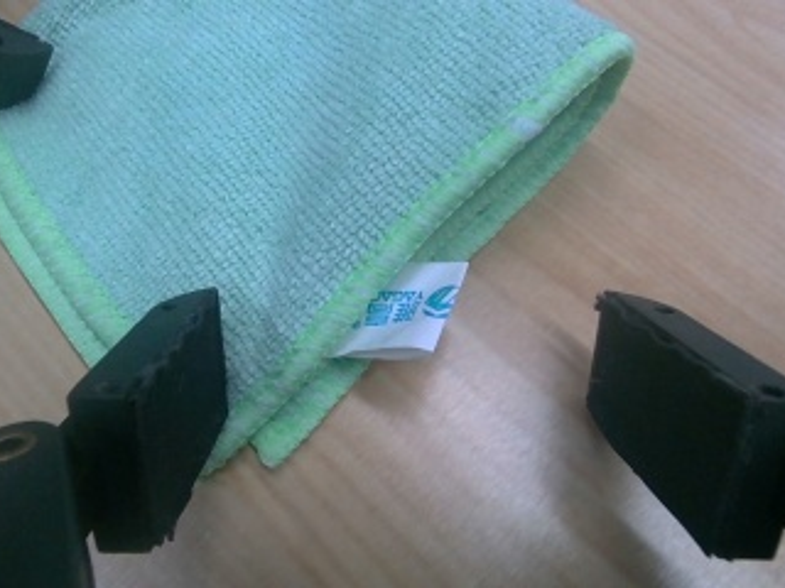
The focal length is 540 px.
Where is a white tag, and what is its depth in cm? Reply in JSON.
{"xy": [396, 331], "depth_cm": 8.8}
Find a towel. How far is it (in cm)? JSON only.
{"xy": [263, 150], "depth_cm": 10.0}
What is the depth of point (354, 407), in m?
0.10
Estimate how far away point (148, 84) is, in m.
0.13
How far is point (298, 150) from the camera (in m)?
0.10
